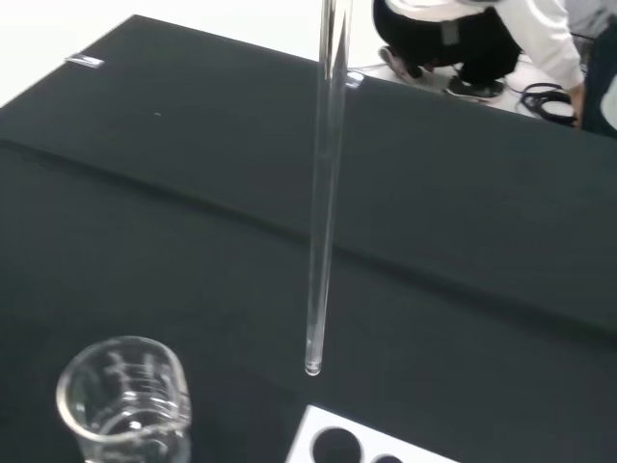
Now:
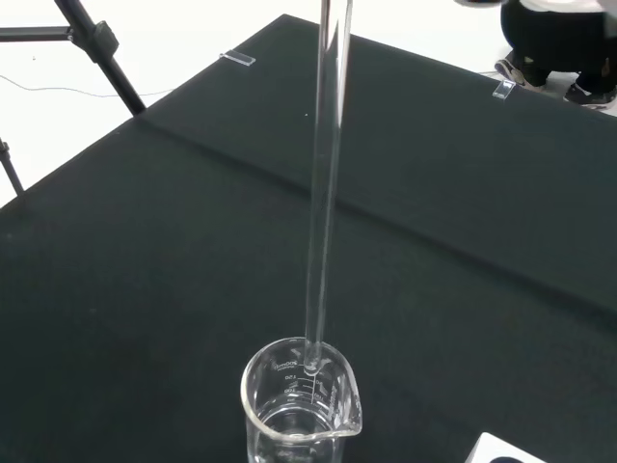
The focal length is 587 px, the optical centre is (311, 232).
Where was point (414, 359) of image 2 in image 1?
[266, 346]
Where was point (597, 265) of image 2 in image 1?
[439, 238]
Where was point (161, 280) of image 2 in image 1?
out of view
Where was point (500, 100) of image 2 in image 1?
[353, 91]
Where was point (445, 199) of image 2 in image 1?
[299, 188]
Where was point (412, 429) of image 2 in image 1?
[263, 414]
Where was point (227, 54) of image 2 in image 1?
[72, 58]
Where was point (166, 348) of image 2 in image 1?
[3, 367]
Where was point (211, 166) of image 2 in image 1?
[55, 174]
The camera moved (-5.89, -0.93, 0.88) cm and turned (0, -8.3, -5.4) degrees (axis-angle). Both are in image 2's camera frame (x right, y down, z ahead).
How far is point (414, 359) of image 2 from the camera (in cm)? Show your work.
Same point in image 1: (266, 346)
Lens distortion: small
Without the rotation = (266, 346) rotated by (0, 8.3, 5.4) degrees = (341, 345)
Disparity in x = 341 - 414 = -73 px
Pixels from centre = 341 - 311 = 30 px
Depth = (focal length × move right - pixels from centre × move ahead) / disparity = (587 × (-5.89) - 30 × 0.88) / (-73) = (-3457.43 - 26.4) / (-73) = -3483.83 / (-73) = 47.7 cm
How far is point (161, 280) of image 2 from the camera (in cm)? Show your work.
Same point in image 1: out of view, so can't triangulate
Depth ≈ 51.8 cm
